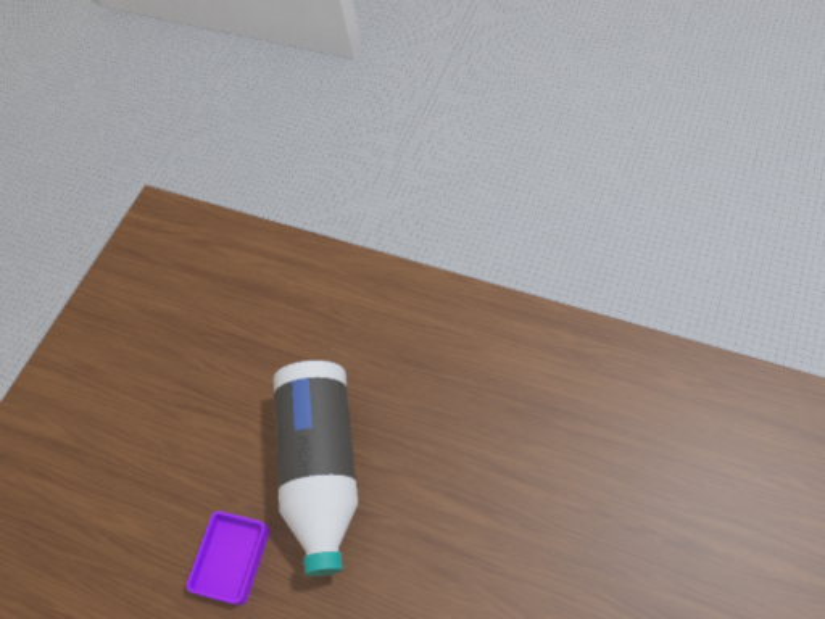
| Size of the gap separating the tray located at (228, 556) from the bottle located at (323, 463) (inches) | 0.9 inches |
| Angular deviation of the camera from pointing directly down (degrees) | 29 degrees |
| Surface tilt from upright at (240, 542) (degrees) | 90 degrees |
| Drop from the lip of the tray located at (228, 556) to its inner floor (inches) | 0.5 inches |
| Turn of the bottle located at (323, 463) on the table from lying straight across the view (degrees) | 82 degrees |
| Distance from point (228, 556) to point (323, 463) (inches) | 5.0 inches |
